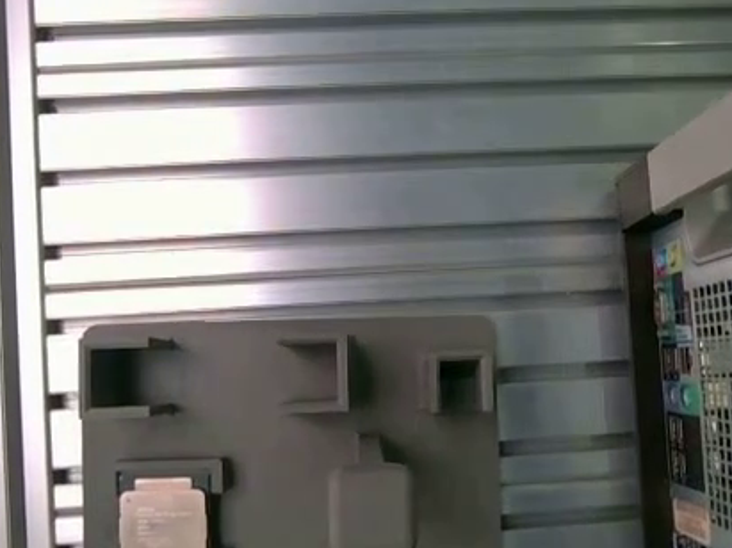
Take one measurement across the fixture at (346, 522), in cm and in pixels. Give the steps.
Real size ≈ 22.0 cm
Opposite edges: (83, 529), (501, 519)
Size in the image = √((501 - 83)² + (529 - 519)²) = 418 px
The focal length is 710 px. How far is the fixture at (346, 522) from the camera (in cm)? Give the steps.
Distance from the camera = focal length · real size / size in the image = 710 · 22.0 / 418 = 37.4 cm
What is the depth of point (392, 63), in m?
0.388
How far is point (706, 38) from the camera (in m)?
0.397
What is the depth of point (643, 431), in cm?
37.1
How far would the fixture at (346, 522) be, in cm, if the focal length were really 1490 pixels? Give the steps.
Distance from the camera = focal length · real size / size in the image = 1490 · 22.0 / 418 = 78.4 cm
